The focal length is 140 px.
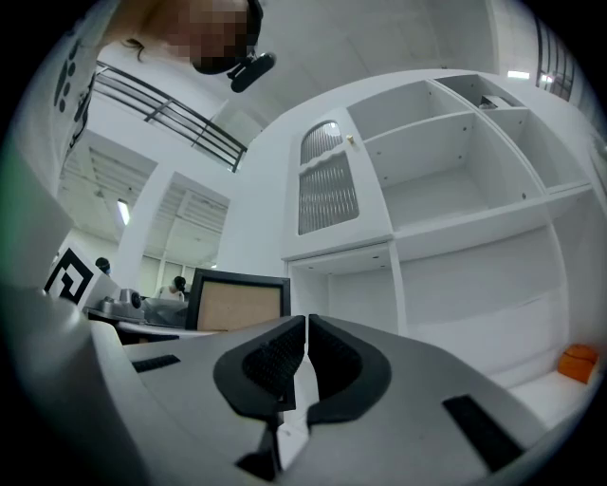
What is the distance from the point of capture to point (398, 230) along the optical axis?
1.581ft

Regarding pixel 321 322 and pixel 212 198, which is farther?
pixel 212 198

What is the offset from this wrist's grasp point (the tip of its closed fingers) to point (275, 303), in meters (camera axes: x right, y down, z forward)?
(-0.028, 0.018, 0.055)

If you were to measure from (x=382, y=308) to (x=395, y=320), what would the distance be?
0.060m

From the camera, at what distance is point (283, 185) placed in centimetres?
107.7

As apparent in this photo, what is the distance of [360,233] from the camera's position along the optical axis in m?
0.301

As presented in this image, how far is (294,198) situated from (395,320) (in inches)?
21.19

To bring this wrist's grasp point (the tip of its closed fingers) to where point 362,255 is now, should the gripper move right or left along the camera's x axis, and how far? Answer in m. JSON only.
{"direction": "right", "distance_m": 0.141}

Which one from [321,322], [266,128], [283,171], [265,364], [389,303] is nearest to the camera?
[265,364]

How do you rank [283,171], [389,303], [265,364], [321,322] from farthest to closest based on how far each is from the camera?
[283,171], [389,303], [321,322], [265,364]

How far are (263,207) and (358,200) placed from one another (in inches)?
38.95

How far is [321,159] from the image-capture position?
453mm

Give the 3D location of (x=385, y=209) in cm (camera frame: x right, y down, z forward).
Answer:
(17.4, -7.4, 28.1)

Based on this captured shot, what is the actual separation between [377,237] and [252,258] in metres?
0.955

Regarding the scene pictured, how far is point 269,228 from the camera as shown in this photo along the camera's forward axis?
40.01 inches

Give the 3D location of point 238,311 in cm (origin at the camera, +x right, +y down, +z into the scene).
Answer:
(-7.3, 7.5, 14.0)

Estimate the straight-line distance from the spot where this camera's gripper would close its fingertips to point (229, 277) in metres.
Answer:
0.093

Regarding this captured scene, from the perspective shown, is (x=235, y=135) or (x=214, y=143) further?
(x=235, y=135)

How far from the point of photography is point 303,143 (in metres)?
0.576

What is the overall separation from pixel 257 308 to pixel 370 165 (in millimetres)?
406

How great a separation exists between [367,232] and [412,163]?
1.321ft

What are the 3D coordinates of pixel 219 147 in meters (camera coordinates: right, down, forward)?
(-1.438, -1.616, 1.928)

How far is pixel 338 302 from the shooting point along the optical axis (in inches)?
21.36

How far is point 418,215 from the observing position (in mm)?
445

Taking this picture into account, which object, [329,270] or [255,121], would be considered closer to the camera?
[329,270]

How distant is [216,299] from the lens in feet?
0.446

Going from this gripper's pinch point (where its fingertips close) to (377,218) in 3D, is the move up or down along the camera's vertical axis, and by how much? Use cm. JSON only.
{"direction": "up", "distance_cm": 10.6}
